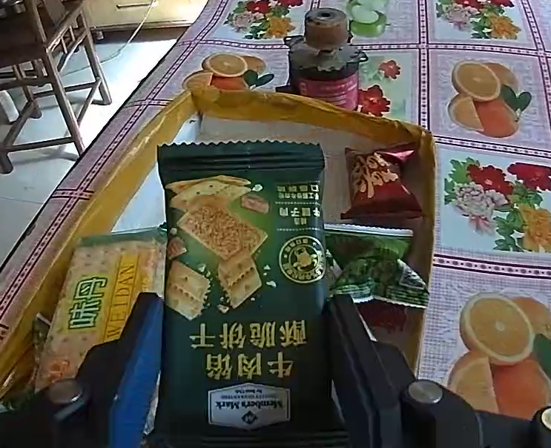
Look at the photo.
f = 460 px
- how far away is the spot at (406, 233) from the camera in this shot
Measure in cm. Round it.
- 23 centimetres
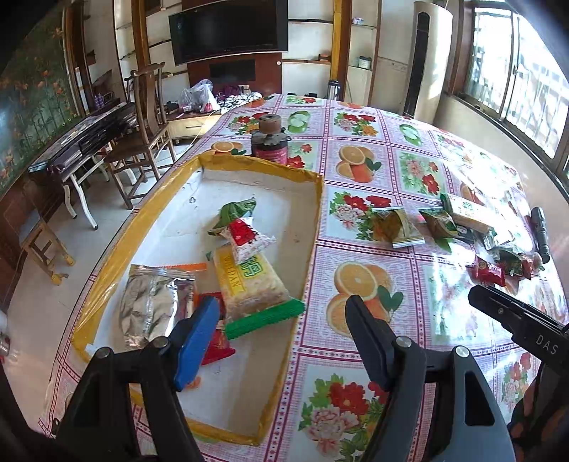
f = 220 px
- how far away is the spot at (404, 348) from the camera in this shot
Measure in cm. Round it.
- 7 centimetres
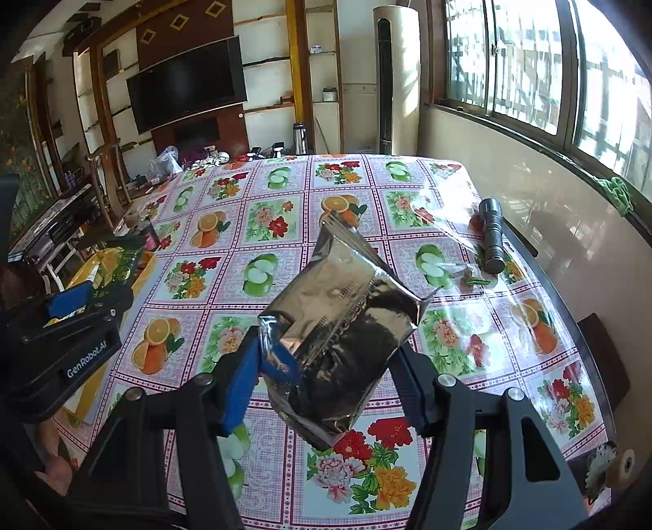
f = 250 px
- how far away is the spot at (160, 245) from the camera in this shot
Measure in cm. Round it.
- 43 centimetres
